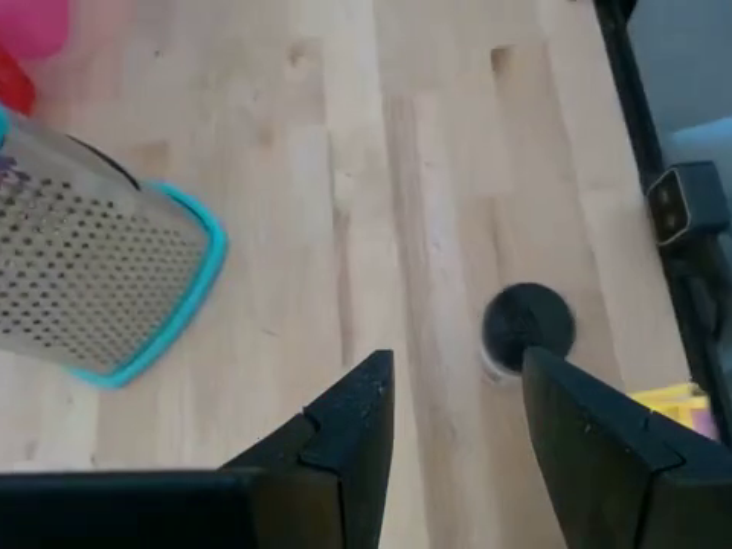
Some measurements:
### Please verify whether the lens is less than 600 mm from the black cap @ (529,324).
Yes.

### Kindly provide the distance between the black rail @ (635,105) and the black cap @ (529,324). Give it in millimetres.
Approximately 244 mm.

### How far off is the black rail @ (635,105) from whoever took this picture (millimetres)?
Approximately 366 mm.

### What's the camera depth reading for the surface at (49,319) (millimetres)?
Approximately 299 mm.

### Work out how far the surface at (581,252) is from the surface at (90,122). Give it in millimetres.
Approximately 430 mm.

